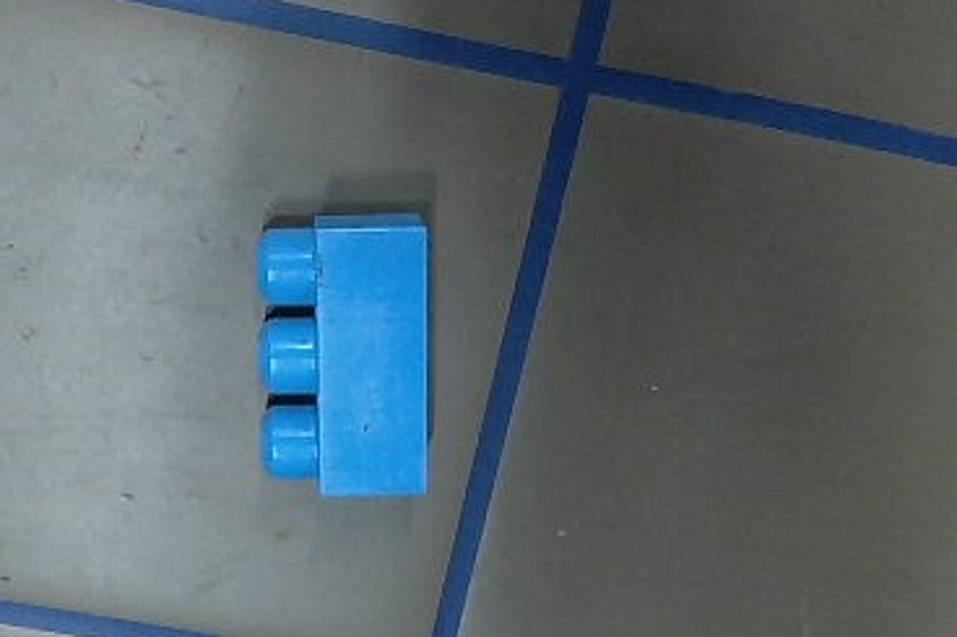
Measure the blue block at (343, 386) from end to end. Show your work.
Physical size ≈ 9.7 cm
Opposite edges: (343, 217), (343, 495)
Apparent size = 495 - 217 = 278 px
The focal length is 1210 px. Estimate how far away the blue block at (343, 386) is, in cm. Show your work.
Depth = focal length * physical size / apparent size = 1210 * 9.7 / 278 = 42.2 cm
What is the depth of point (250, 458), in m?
0.45
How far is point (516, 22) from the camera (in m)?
0.42
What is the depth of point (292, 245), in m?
0.41
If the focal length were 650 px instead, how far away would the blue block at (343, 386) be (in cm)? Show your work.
Depth = focal length * physical size / apparent size = 650 * 9.7 / 278 = 22.7 cm
